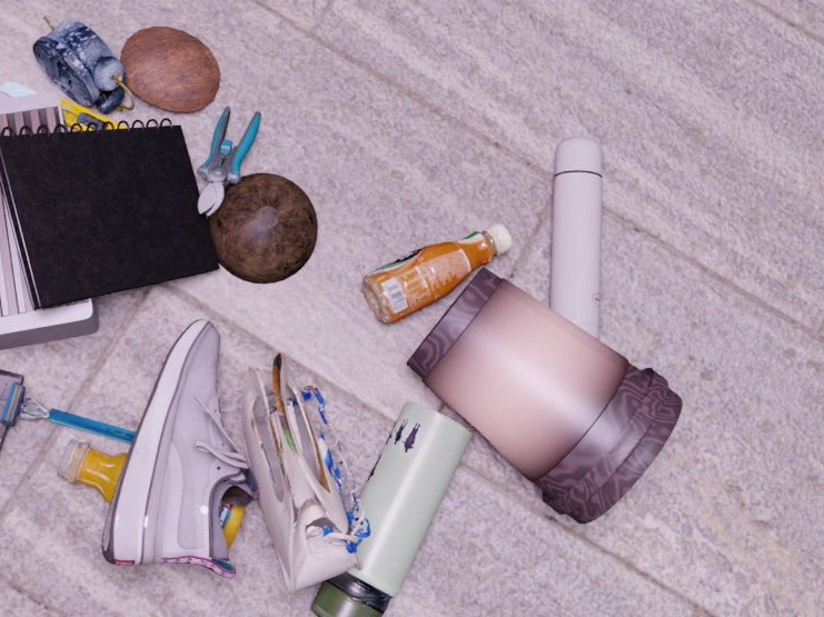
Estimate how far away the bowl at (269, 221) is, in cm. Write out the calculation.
Edges: (262, 172), (262, 284)
Physical size parallel to the image plane: about 11.8 cm
Apparent size = 284 - 172 = 112 px
Focal length: about 1020 px
Depth = focal length * physical size / apparent size = 1020 * 11.8 / 112 = 107.5 cm
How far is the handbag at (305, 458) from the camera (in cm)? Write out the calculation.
Edges: (256, 368), (329, 579)
Physical size parallel to the image plane: about 20.8 cm
Apparent size = sqrt((329 - 256)^2 + (579 - 368)^2) = 223 px
Depth = focal length * physical size / apparent size = 1020 * 20.8 / 223 = 95.1 cm
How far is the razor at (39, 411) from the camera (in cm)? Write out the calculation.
Edges: (4, 401), (131, 443)
Physical size parallel to the image plane: about 13.4 cm
Apparent size = sqrt((131 - 4)^2 + (443 - 401)^2) = 134 px
Depth = focal length * physical size / apparent size = 1020 * 13.4 / 134 = 102.0 cm
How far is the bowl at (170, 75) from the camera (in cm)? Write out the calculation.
Edges: (124, 70), (220, 70)
Physical size parallel to the image plane: about 10.4 cm
Apparent size = 220 - 124 = 96 px
Depth = focal length * physical size / apparent size = 1020 * 10.4 / 96 = 110.5 cm
